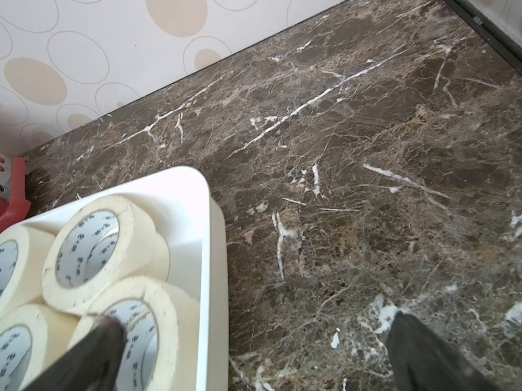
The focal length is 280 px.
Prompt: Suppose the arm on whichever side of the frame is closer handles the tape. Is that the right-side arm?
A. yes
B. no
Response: B. no

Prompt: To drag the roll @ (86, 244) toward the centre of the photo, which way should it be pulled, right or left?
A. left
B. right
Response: B. right

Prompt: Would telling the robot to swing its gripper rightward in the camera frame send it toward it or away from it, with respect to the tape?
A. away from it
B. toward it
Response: A. away from it

